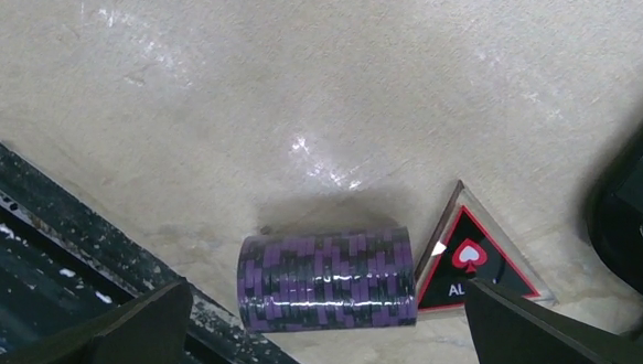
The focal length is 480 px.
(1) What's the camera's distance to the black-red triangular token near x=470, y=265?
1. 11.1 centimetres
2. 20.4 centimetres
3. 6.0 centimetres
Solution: 2.
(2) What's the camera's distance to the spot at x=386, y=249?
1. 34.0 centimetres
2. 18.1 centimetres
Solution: 2.
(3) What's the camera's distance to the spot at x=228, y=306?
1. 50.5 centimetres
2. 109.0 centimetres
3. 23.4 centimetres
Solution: 3.
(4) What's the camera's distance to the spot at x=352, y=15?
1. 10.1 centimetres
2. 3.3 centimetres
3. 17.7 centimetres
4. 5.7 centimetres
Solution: 3.
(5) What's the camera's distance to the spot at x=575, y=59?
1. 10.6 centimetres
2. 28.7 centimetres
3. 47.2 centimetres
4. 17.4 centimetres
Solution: 4.
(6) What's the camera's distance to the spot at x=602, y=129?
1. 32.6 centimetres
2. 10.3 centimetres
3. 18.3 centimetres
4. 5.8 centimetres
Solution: 3.
